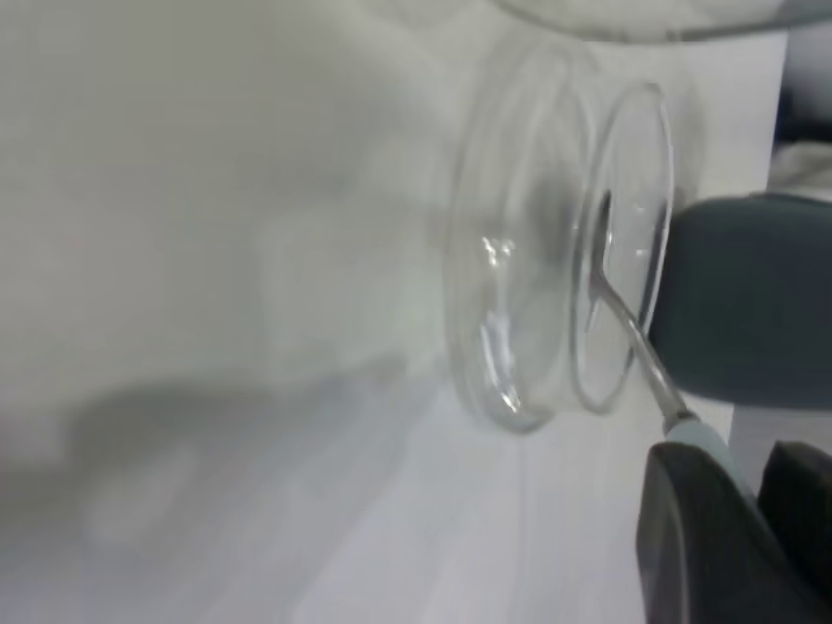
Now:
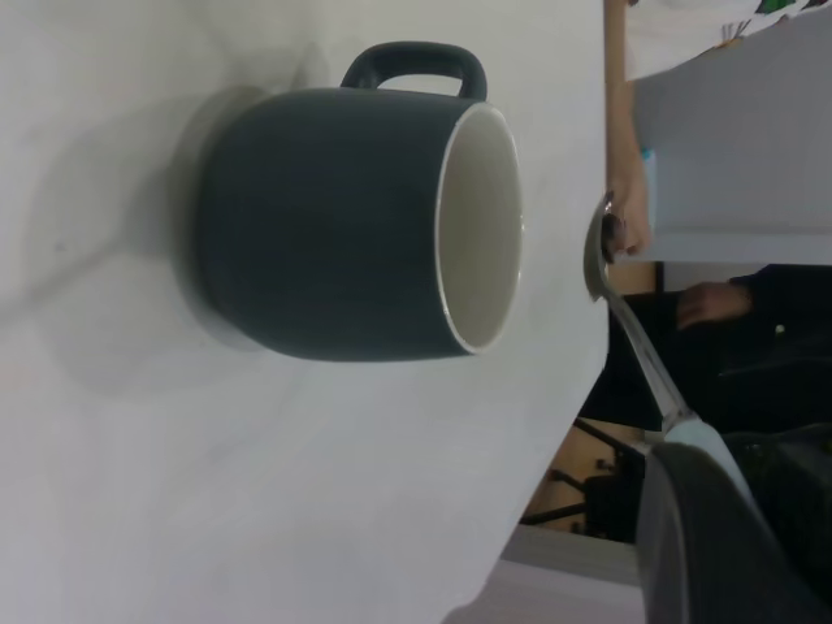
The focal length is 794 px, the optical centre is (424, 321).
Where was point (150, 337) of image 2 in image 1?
[628, 332]
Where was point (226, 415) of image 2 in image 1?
[628, 425]
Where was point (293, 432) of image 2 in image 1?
[637, 471]
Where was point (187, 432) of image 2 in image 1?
[619, 421]
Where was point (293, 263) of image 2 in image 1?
[757, 300]
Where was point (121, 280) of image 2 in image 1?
[632, 281]
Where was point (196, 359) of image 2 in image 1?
[632, 368]
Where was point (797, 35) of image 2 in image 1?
out of view
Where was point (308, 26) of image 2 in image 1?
[699, 168]
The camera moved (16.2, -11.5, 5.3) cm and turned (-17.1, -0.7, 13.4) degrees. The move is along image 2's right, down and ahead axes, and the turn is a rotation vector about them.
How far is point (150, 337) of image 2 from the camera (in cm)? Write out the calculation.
Same point in image 1: (628, 332)
Lens distortion: small
With the camera's turn undone = (628, 332) rotated by (17.1, 0.7, -13.4) degrees = (617, 38)
Parallax in x = 617 - 150 = 467 px
Pixels from centre = 617 - 424 = 193 px
Depth = (focal length * move right - pixels from centre * move ahead) / parallax = (794 * 16.2 - 193 * 5.3) / 467 = (12862.8 - 1022.9) / 467 = 11839.9 / 467 = 25.4 cm
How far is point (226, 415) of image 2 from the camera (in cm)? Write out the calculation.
Same point in image 1: (628, 425)
Lens distortion: small
With the camera's turn undone = (628, 425) rotated by (17.1, 0.7, -13.4) degrees = (632, 136)
Parallax in x = 632 - 226 = 406 px
Pixels from centre = 632 - 424 = 208 px
Depth = (focal length * move right - pixels from centre * move ahead) / parallax = (794 * 16.2 - 208 * 5.3) / 406 = (12862.8 - 1102.4) / 406 = 11760.4 / 406 = 29.0 cm
